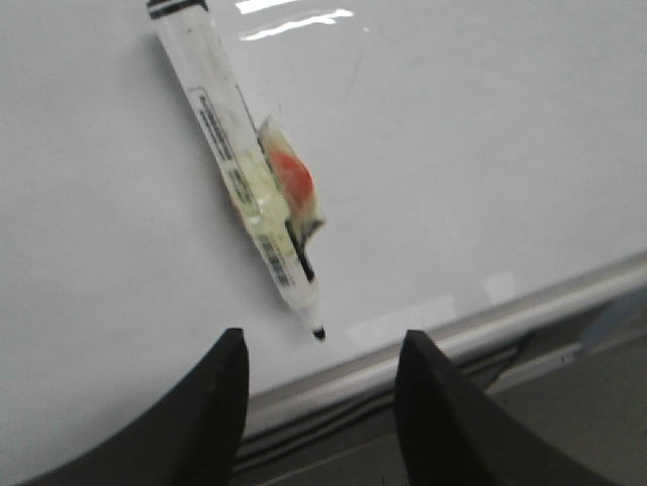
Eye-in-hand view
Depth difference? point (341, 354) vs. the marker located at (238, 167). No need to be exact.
7 centimetres more distance.
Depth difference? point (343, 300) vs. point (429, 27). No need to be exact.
4 centimetres more distance.
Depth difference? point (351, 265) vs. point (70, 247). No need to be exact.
3 centimetres more distance.
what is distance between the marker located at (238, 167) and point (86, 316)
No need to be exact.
Close to 9 centimetres.
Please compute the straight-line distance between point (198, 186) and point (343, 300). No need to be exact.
Best guess: 8 centimetres.
